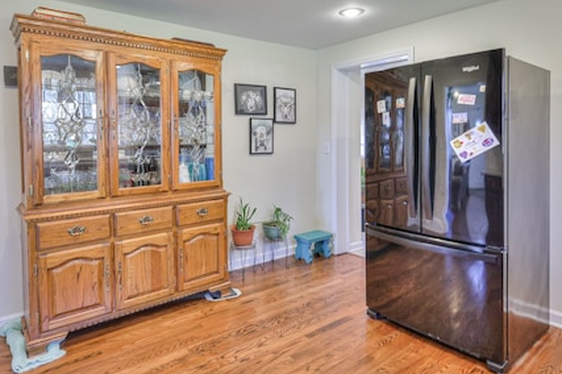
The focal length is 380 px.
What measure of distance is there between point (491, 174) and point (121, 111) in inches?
94.8

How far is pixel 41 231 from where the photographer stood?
231cm

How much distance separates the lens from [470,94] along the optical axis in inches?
84.7

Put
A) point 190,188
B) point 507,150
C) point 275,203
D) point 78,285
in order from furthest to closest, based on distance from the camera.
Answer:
point 275,203 > point 190,188 > point 78,285 > point 507,150

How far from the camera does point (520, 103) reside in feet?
7.15

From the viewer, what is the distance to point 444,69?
225 cm

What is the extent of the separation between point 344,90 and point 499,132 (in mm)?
2316

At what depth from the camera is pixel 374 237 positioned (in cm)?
279

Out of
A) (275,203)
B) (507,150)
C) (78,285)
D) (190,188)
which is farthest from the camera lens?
(275,203)

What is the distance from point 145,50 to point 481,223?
2462 mm

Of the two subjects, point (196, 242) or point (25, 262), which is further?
point (196, 242)

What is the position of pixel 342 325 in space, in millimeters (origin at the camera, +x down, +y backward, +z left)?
(958, -2774, -430)

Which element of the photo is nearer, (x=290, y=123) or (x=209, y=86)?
(x=209, y=86)

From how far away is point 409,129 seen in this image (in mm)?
2443

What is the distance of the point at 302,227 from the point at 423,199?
211 cm

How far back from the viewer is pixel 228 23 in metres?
3.22

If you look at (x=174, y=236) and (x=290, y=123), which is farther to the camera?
(x=290, y=123)

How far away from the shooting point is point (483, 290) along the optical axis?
2252mm

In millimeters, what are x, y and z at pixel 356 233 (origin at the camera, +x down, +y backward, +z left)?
(533, -4576, -882)

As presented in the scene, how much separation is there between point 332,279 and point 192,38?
258 cm

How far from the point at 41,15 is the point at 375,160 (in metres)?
2.37

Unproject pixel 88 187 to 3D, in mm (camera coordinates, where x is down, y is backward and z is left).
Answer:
(-3, -2556, 1305)

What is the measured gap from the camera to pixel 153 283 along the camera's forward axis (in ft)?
9.20
